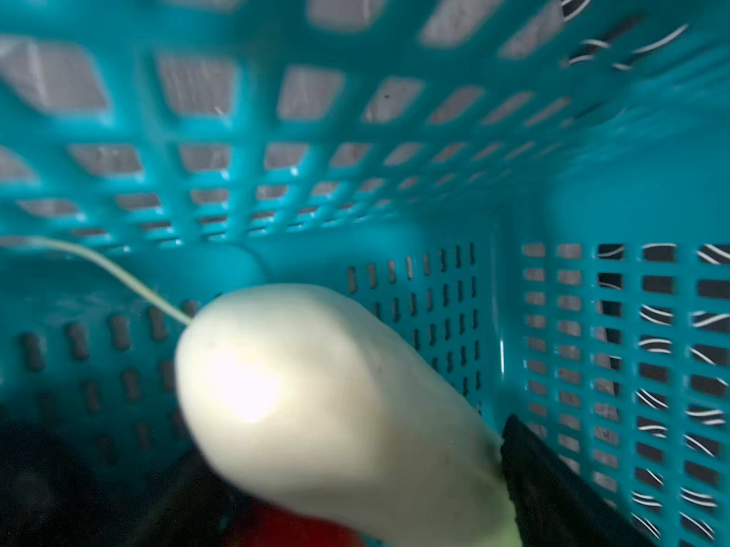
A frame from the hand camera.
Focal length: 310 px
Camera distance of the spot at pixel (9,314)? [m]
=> I'd say 0.076 meters.
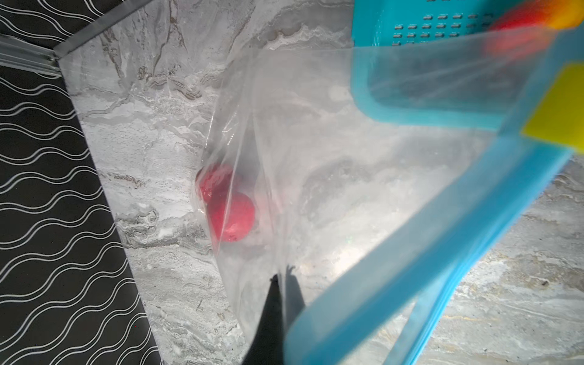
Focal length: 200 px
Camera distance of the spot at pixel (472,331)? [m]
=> I'd say 0.281 meters.
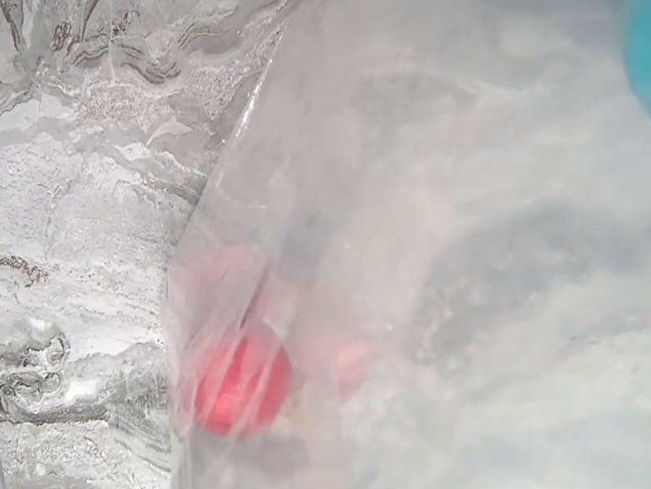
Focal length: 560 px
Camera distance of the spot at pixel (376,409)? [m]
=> I'd say 0.347 meters.
